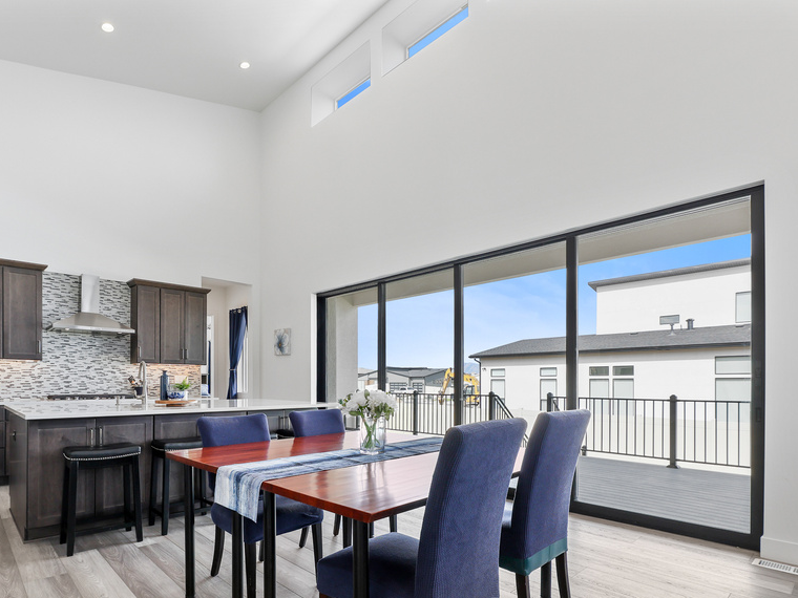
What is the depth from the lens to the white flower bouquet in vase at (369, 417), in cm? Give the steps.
Edges: (368, 389), (368, 454)
True size parallel to the image plane ~ 32.1 cm
Apparent size = 454 - 389 = 65 px
Focal length ~ 490 px
Depth = focal length * true size / apparent size = 490 * 32.1 / 65 = 242.0 cm
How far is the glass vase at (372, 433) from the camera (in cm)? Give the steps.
Edges: (376, 419), (376, 454)
True size parallel to the image plane ~ 17.6 cm
Apparent size = 454 - 419 = 35 px
Depth = focal length * true size / apparent size = 490 * 17.6 / 35 = 246.4 cm
